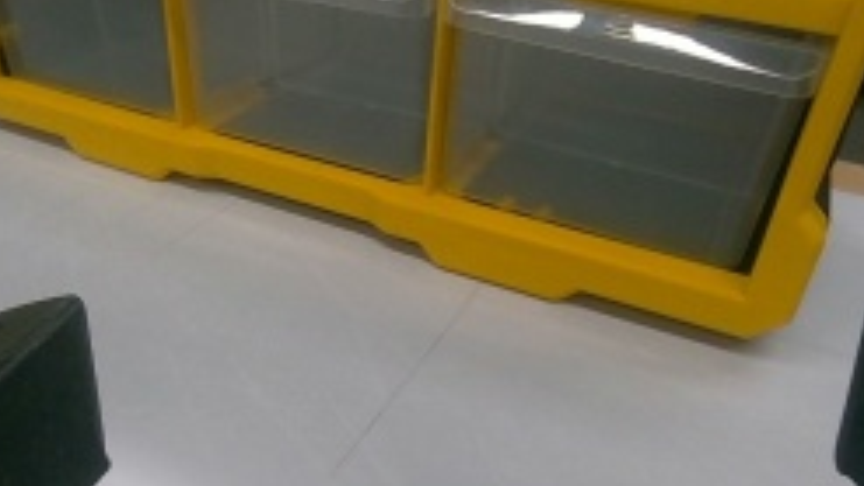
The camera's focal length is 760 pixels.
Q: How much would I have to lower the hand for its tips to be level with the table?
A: To bring its tips level with the table, the hand must descend 92 millimetres.
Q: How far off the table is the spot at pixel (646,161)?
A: Measured up from the table, the spot at pixel (646,161) is at 57 millimetres.
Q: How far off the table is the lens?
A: The camera is 163 millimetres above the table.
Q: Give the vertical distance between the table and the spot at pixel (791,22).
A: Relative to the table, the height of the spot at pixel (791,22) is 110 millimetres.
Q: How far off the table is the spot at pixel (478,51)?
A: Relative to the table, the height of the spot at pixel (478,51) is 83 millimetres.
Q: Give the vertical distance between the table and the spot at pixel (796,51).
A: Relative to the table, the height of the spot at pixel (796,51) is 103 millimetres.
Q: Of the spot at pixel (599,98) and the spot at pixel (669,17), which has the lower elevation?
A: The one that's lower is the spot at pixel (599,98).
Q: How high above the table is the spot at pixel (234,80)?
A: Relative to the table, the height of the spot at pixel (234,80) is 50 millimetres.
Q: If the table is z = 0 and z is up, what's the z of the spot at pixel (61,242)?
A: The spot at pixel (61,242) is 0 millimetres above the table.
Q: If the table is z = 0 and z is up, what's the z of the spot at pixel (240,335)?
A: Relative to the table, the height of the spot at pixel (240,335) is 0 millimetres.
